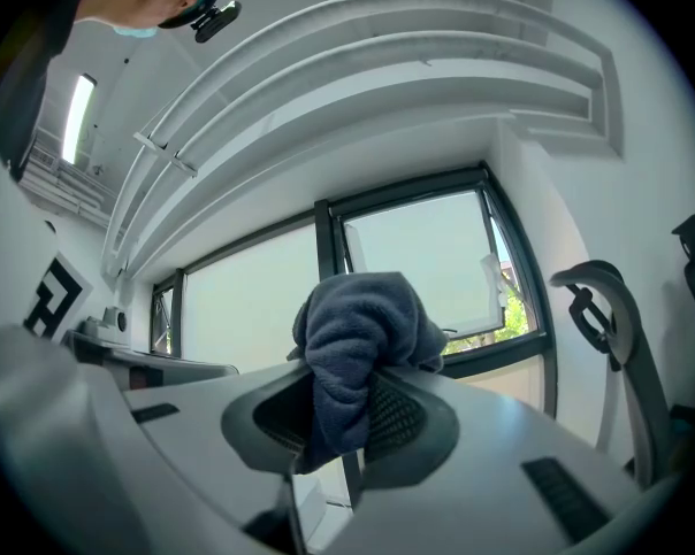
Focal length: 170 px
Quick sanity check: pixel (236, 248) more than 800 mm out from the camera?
yes
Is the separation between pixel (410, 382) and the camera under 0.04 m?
no
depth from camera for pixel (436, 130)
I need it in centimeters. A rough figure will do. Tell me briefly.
The distance between the lens and pixel (436, 130) is 55 cm.
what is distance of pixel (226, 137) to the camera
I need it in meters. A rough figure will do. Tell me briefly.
The range from the camera to pixel (226, 137) is 0.60 m.
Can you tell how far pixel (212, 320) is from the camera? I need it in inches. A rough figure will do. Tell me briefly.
From the lens, pixel (212, 320) is about 51 in away.
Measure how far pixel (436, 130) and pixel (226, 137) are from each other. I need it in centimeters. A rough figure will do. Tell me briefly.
The 3D distance between pixel (436, 130) and pixel (226, 137) comes to 98 cm.
